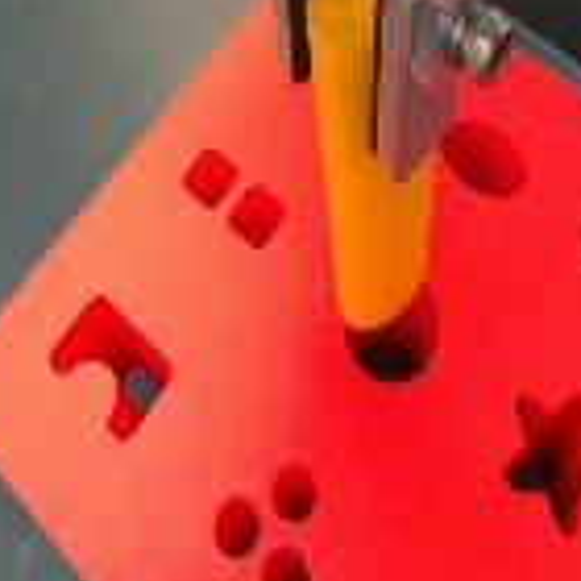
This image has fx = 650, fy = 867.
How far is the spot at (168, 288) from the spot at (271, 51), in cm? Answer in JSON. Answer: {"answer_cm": 9.6}
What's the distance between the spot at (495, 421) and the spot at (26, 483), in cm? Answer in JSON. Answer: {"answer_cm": 15.9}
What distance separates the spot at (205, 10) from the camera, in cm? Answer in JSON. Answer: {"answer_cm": 37.0}
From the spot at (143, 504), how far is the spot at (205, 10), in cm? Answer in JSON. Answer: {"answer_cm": 22.9}
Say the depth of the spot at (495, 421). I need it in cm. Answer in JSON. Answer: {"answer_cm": 22.0}
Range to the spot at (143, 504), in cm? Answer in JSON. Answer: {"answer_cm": 22.1}
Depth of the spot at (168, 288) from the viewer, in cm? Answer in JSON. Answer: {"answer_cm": 24.9}
